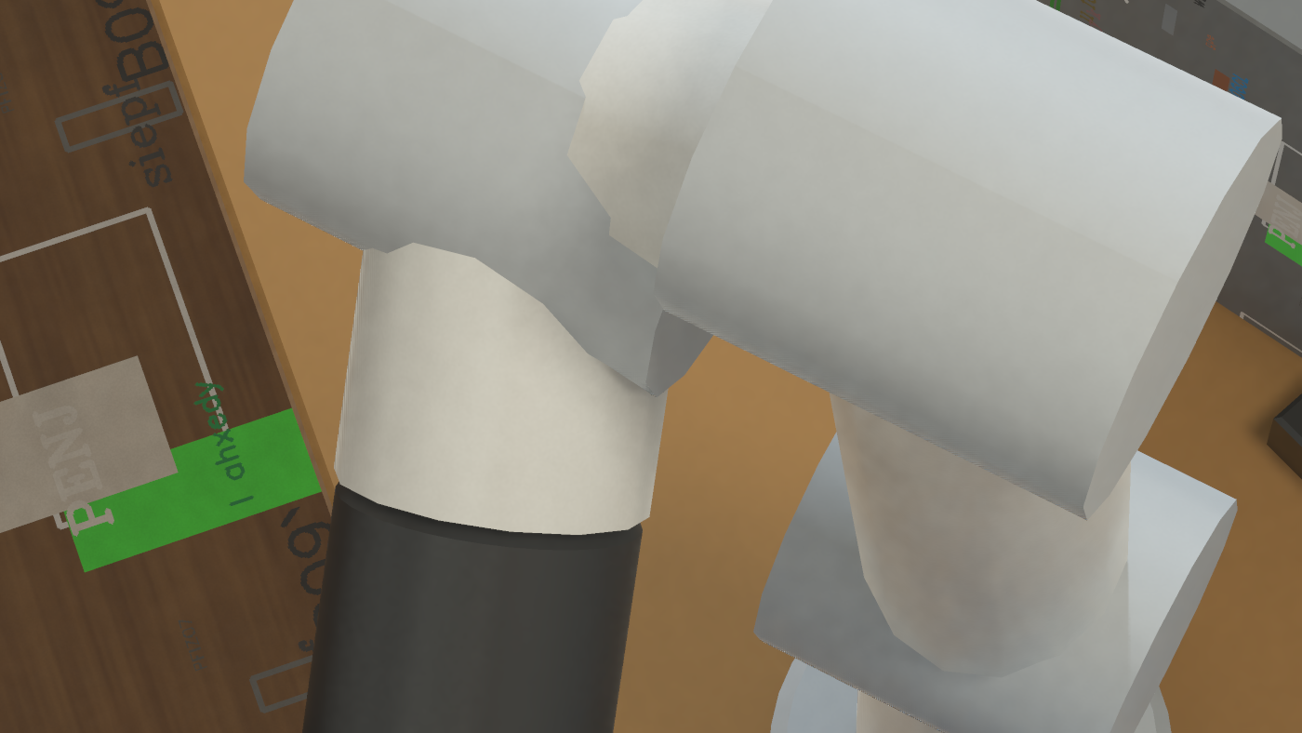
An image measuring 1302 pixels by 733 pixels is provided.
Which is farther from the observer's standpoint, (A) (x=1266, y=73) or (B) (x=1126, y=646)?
(A) (x=1266, y=73)

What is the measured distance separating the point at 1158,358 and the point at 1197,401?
1.633 ft

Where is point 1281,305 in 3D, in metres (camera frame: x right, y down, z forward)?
(0.157, -0.015, 1.409)

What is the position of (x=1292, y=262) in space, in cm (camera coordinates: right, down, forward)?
(15.6, -2.5, 138.1)

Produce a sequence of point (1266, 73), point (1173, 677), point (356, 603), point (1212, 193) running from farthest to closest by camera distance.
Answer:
point (1173, 677), point (1266, 73), point (356, 603), point (1212, 193)

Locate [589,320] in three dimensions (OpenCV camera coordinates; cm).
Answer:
(-1.1, -0.8, 97.4)

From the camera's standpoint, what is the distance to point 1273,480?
1.419 m

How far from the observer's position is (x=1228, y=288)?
4.666 ft

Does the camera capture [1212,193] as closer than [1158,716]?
Yes

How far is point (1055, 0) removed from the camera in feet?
4.400

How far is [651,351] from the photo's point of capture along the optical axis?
0.971m

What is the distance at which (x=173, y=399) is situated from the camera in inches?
86.33

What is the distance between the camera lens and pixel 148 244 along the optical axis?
87.21 inches

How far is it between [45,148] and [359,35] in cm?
127.6

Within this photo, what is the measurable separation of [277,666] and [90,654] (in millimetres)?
71

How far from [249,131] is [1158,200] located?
6.58 inches

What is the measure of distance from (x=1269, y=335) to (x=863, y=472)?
0.391 metres

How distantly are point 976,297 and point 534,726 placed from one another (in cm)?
13.4

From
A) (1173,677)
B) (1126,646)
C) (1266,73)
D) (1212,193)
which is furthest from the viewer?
(1173,677)

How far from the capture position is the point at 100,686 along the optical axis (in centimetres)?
215.3

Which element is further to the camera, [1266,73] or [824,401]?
[824,401]

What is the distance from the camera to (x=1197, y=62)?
4.323ft

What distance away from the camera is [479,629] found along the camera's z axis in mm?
989
